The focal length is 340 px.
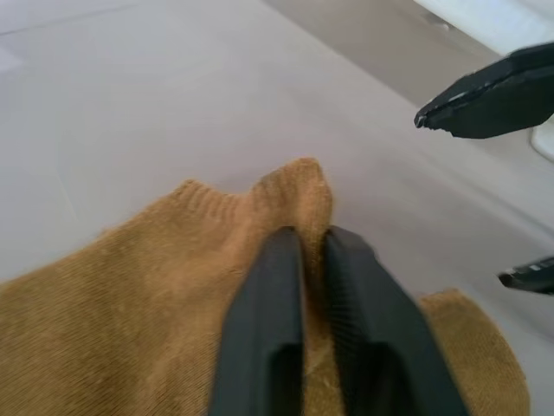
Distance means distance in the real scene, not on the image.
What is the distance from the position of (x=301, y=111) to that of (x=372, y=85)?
9.7 cm

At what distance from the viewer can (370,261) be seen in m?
0.075

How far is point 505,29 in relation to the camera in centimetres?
25.0

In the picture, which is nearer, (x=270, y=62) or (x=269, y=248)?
(x=269, y=248)

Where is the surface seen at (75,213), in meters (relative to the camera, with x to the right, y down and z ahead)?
(-0.075, 0.002, 0.127)

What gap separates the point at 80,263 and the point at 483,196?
252 millimetres

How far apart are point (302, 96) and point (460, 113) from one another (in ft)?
0.482

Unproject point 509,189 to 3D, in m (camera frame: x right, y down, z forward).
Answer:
(0.178, -0.015, 0.260)

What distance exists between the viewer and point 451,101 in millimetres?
119

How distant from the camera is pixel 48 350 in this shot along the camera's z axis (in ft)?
0.271

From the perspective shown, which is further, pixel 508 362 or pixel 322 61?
pixel 322 61

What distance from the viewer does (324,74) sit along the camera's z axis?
283mm

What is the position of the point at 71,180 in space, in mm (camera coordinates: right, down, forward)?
(-87, -12, 144)

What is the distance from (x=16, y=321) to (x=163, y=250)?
0.042 meters

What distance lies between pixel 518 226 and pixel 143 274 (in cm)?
24.5

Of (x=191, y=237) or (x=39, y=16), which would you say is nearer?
(x=191, y=237)

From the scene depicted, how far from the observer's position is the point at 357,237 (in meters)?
0.084

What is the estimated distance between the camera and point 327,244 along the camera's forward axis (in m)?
0.084

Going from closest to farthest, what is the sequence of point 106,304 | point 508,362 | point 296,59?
1. point 106,304
2. point 508,362
3. point 296,59

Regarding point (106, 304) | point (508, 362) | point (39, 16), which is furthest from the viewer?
point (39, 16)

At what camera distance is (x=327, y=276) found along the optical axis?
8.2 centimetres

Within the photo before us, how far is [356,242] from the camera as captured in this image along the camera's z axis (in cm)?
8.1

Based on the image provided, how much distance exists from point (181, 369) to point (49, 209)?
0.084 metres
